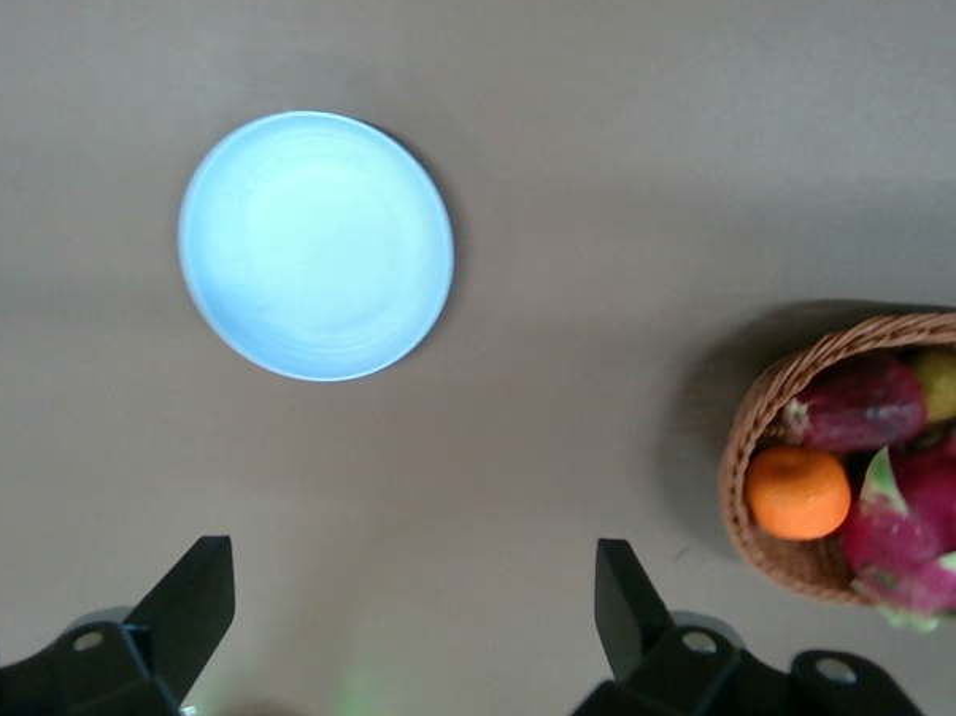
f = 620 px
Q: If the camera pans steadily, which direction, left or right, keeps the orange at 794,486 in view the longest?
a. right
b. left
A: a.
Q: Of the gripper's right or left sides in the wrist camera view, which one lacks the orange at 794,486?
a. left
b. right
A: a.
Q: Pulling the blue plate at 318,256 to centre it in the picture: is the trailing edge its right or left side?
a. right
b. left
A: b.
